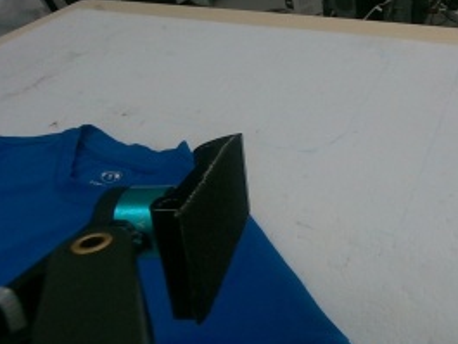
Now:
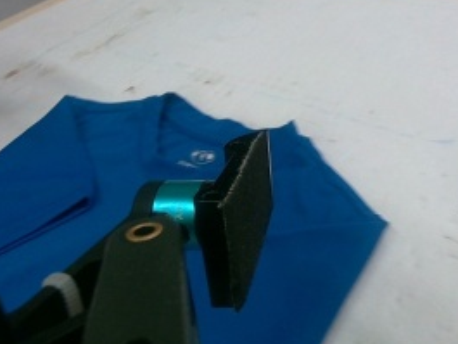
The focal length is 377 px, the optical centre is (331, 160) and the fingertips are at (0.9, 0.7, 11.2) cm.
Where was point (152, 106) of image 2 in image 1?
[70, 137]
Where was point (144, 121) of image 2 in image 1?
[62, 151]
